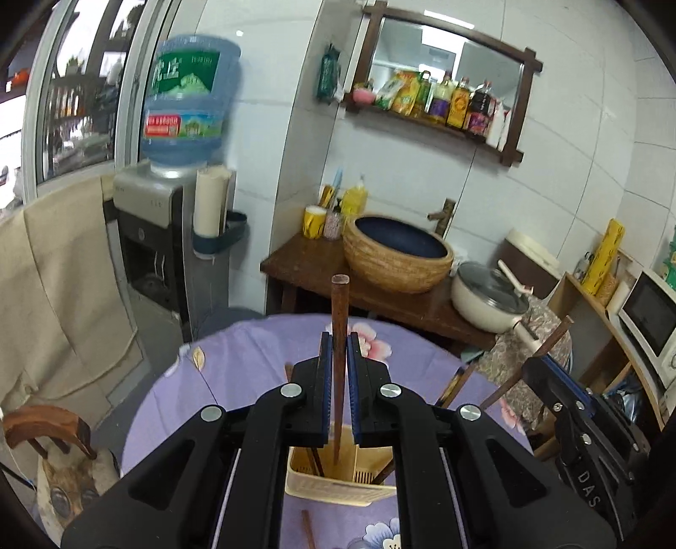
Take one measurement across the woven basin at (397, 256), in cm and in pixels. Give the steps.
Real size ≈ 35.0 cm
Edges: (343, 235), (446, 275)
Size in the image = √((446 - 343)² + (275 - 235)²) = 110 px
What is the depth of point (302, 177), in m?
0.88
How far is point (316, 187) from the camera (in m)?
1.06
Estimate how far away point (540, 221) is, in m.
0.89
